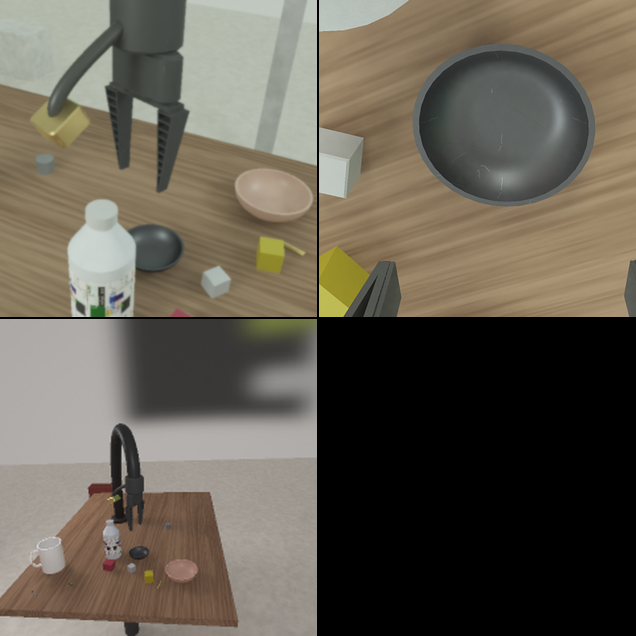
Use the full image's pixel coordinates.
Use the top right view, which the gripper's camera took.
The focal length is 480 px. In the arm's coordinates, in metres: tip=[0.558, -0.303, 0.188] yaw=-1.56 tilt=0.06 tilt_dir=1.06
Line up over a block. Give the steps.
Block: at (329, 162)
Where the gripper would land: (526, 93)
Error right in the picture ≈ -0.094 m
Error up in the picture ≈ -0.030 m
Picture right, in the arm's axes = (cos(yaw), sin(yaw)) = (cos(-1.56), sin(-1.56)) = (0.011, -1.000)
Picture up, in the arm's axes = (-sin(yaw), cos(yaw)) = (1.000, 0.011)
Move = error right × picture right + error up × picture up = -0.094 × (0.011, -1.000) + (-0.030) × (1.000, 0.011) = (-0.031, 0.094) m
Goal = tip + move = (0.558, -0.303) + (-0.031, 0.094) = (0.527, -0.209) m
Length of the move = √((-0.031)² + 0.094²) = 0.099 m
Lined up already (within 0.02 m)? 0.099 ≥ 0.02, so no
